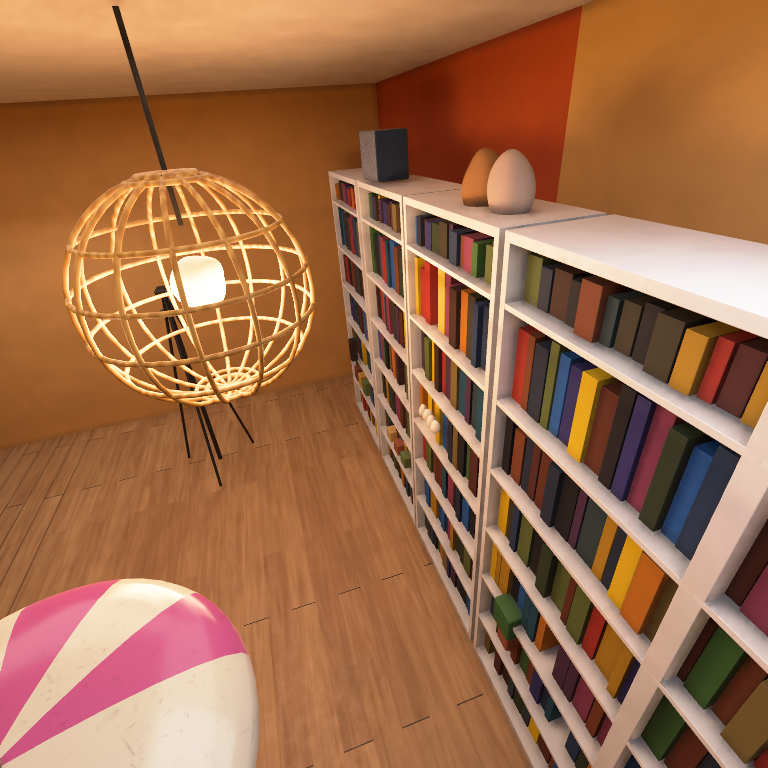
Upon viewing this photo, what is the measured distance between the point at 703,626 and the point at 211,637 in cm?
94.4

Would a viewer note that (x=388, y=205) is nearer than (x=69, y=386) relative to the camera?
Yes

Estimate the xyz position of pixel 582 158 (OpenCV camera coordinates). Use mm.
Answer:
(763, -867, 1634)

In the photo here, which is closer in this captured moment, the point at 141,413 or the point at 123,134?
the point at 123,134

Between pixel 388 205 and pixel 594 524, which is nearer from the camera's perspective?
pixel 594 524

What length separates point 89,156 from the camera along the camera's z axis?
3.24 meters

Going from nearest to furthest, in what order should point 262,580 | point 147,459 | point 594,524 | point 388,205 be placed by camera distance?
point 594,524 → point 388,205 → point 262,580 → point 147,459

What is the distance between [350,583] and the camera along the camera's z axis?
8.645 feet

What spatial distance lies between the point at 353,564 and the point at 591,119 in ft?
8.62

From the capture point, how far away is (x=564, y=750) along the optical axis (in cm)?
160.5

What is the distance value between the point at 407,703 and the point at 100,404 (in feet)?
12.54

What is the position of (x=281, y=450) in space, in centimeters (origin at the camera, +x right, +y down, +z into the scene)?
(-91.4, 59.3, 378.8)

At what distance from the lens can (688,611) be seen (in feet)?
2.76

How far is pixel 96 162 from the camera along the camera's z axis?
3271mm

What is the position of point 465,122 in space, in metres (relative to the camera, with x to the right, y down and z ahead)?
(0.456, -1.462, 2.375)

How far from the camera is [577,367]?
1.08 metres

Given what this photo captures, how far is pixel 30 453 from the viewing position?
13.126ft

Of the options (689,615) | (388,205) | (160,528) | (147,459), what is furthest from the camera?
(147,459)

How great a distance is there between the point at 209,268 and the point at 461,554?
1.85m

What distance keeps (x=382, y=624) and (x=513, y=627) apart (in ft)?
3.15

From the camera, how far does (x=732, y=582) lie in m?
0.79

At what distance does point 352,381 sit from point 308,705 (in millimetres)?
3098

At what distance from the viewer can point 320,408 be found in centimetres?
432.0
